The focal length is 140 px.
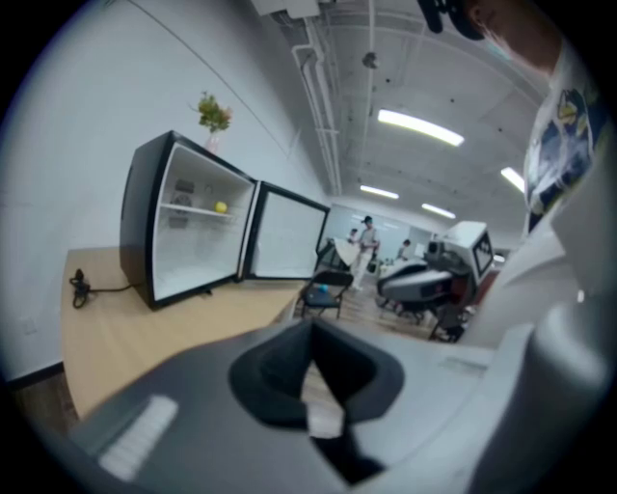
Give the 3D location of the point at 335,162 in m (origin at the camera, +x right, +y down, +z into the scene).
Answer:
(0.571, -1.862, 2.896)

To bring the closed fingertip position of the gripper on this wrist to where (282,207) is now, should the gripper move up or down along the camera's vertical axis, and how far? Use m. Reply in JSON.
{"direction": "up", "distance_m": 0.240}

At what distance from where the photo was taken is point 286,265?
2.477 ft

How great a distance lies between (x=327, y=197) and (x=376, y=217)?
1887 millimetres

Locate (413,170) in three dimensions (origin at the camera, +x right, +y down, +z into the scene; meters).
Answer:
(3.010, -2.256, 3.431)

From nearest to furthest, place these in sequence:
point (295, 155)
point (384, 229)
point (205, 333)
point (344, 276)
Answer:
point (205, 333) → point (344, 276) → point (295, 155) → point (384, 229)

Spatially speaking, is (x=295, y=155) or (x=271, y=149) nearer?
(x=271, y=149)

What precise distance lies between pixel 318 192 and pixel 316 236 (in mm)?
3749

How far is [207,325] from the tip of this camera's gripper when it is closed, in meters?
0.410

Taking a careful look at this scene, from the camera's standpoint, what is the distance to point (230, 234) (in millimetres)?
616

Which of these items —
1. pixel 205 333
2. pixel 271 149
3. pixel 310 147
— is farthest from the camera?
pixel 310 147

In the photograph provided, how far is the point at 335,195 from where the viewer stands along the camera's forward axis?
4.981m

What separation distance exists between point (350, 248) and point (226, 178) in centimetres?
281.6

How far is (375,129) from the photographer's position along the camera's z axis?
2.553 m

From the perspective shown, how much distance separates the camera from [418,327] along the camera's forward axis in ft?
6.422

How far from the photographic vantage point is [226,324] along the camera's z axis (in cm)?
36.9

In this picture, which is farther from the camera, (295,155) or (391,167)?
(391,167)

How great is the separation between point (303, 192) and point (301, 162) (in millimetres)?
668

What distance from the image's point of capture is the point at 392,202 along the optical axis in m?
4.629

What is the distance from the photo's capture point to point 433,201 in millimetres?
4297

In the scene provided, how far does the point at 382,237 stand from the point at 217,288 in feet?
16.770

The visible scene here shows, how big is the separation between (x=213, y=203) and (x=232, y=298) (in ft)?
1.506

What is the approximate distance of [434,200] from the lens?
14.031 feet

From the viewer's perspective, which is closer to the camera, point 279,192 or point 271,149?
point 279,192

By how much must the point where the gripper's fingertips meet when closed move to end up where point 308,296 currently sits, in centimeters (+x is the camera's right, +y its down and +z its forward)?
(-2.8, 46.9, 138.4)

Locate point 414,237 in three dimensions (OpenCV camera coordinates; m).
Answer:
(3.734, -0.346, 4.566)

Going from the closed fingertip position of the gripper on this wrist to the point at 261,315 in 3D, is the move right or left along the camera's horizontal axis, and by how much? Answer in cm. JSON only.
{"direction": "left", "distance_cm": 17.5}
